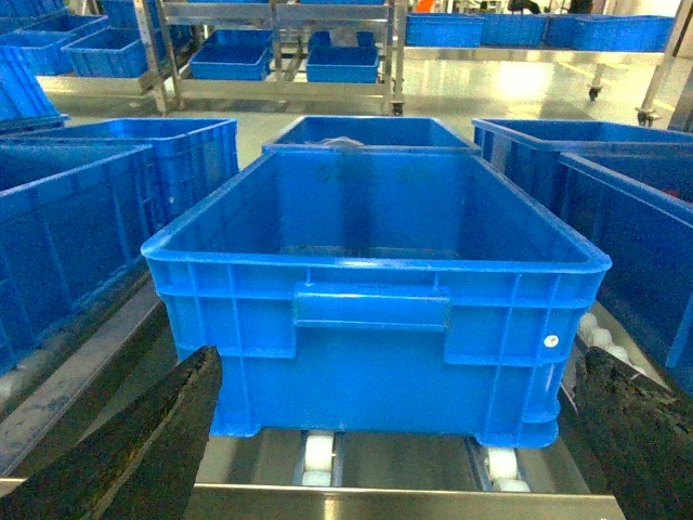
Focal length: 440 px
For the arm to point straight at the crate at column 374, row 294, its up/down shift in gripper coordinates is 9 centimeters down.
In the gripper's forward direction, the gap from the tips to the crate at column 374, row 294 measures 16 centimeters.
